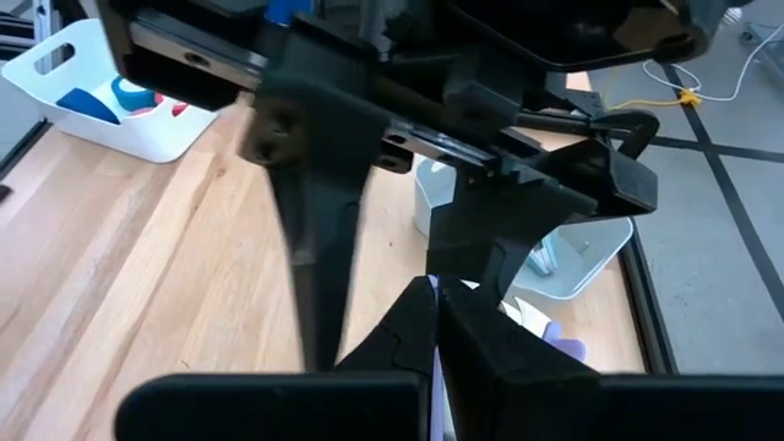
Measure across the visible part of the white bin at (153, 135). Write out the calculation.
Physical size ≈ 21.6 cm
Opposite edges: (40, 43), (179, 155)
Size in the image = √((179 - 40)² + (155 - 43)²) = 179 px
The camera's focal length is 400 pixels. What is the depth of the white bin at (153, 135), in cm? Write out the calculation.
Depth = focal length × physical size / size in the image = 400 × 21.6 / 179 = 48.3 cm
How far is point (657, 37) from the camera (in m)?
0.097
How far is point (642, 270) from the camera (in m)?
0.426
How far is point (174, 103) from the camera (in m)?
0.450
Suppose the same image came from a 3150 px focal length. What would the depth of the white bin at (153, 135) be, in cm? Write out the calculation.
Depth = focal length × physical size / size in the image = 3150 × 21.6 / 179 = 380.1 cm
